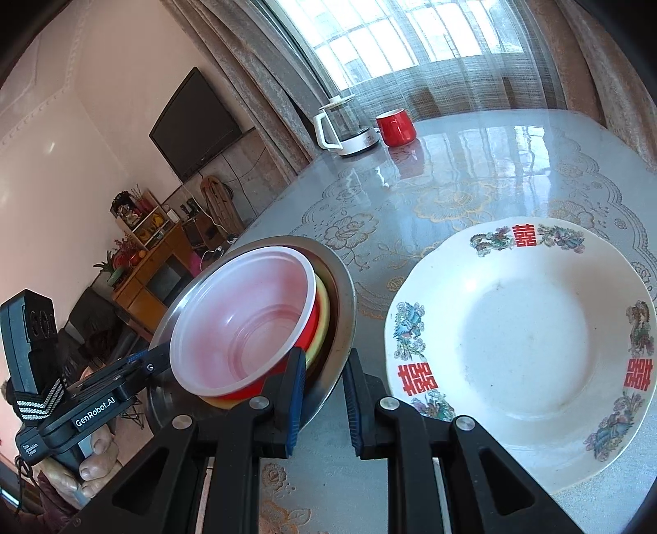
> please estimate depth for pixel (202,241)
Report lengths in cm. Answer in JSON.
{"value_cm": 216.8}
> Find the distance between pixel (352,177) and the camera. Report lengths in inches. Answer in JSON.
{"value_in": 20.7}
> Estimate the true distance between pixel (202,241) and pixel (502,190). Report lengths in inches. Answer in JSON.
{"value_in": 93.4}
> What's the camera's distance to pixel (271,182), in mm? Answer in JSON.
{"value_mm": 1574}
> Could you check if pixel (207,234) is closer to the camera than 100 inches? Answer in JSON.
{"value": true}
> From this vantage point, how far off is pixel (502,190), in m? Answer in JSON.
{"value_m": 0.262}
